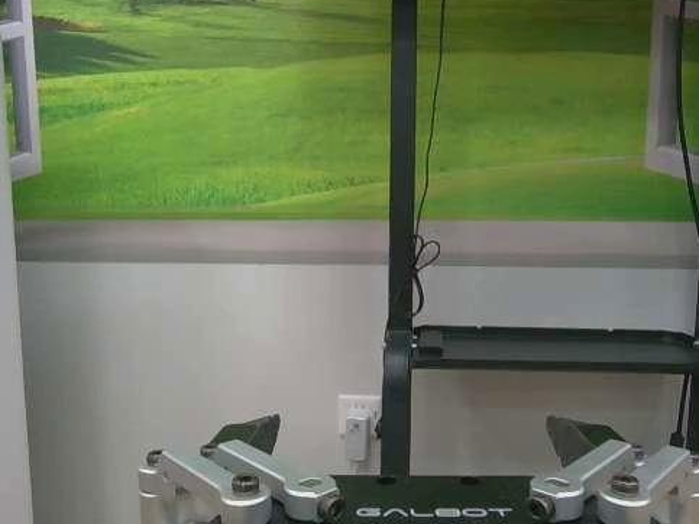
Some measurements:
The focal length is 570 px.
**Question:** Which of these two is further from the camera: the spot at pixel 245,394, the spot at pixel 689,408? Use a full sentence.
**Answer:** As for the spot at pixel 245,394 and the spot at pixel 689,408, the farther away is the spot at pixel 245,394.

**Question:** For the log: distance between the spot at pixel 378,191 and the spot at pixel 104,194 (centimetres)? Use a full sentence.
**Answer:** A straight line from the spot at pixel 378,191 to the spot at pixel 104,194 would be 55.0cm long.

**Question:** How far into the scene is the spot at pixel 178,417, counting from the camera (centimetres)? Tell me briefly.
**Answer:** The depth of the spot at pixel 178,417 is 118.3cm.

